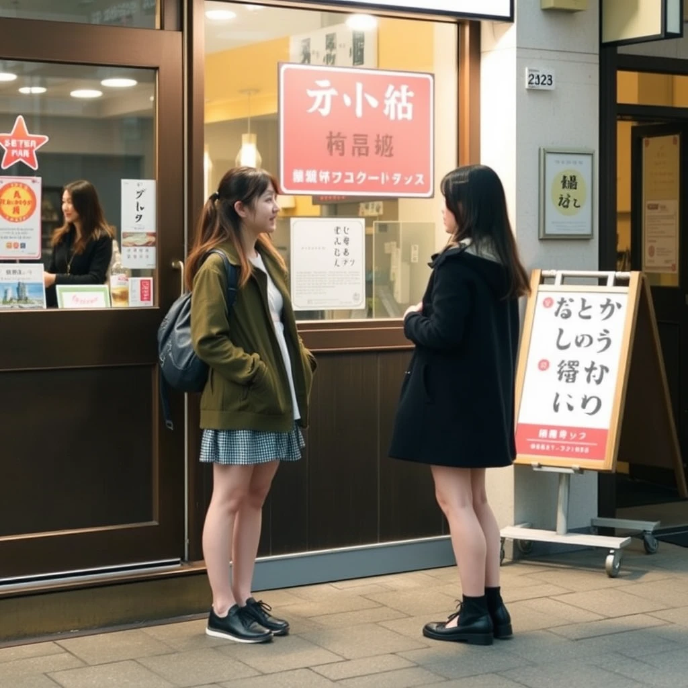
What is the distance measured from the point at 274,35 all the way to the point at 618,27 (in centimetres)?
180

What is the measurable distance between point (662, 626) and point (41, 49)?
337 cm

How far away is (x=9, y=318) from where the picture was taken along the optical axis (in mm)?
5203

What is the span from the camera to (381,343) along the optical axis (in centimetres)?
630

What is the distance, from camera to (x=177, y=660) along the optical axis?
492cm

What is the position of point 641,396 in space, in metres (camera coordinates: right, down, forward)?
(1.49, 0.26, 6.70)

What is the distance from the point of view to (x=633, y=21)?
6.54m

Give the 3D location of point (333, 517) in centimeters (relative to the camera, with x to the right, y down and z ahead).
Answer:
(-5, 80, 620)

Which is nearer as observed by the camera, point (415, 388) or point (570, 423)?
point (415, 388)

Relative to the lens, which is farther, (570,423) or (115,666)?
(570,423)

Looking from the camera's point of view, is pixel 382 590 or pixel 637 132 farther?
pixel 637 132

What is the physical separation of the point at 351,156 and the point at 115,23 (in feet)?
4.22

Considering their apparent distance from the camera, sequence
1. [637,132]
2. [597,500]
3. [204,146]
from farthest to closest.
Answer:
[637,132], [597,500], [204,146]

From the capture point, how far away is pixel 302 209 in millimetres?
6102

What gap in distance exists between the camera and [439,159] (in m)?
6.48

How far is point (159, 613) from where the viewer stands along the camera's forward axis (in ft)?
18.2

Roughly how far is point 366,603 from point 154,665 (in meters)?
1.21

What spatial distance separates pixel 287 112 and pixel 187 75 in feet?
1.78

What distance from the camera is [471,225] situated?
501 cm

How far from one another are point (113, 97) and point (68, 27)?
0.33m

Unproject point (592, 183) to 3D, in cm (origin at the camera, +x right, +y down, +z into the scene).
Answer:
(125, -81, 674)

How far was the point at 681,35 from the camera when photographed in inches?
255

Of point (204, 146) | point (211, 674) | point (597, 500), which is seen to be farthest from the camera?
point (597, 500)
